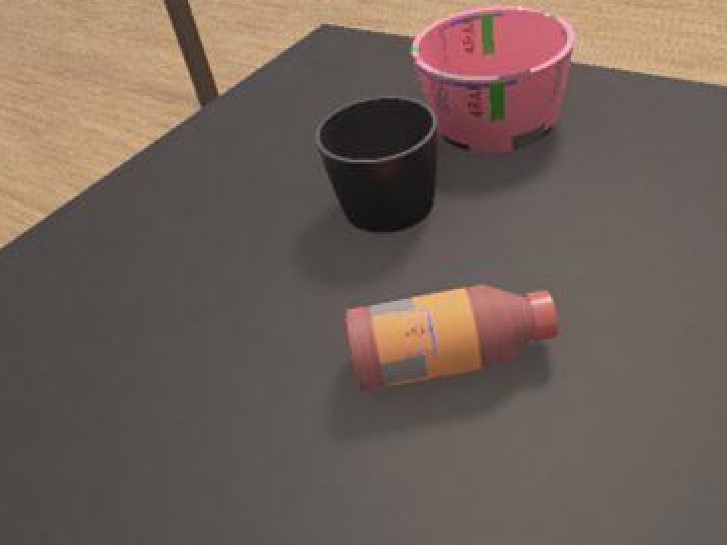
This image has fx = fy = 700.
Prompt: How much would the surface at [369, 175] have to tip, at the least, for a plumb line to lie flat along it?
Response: 4°.

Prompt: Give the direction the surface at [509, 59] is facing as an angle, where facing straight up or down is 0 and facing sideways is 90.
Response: 79°.

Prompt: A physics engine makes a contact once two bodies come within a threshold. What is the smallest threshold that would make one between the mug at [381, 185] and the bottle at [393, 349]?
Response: 107 mm.

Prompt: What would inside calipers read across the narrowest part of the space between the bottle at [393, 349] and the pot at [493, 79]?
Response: 195 mm.

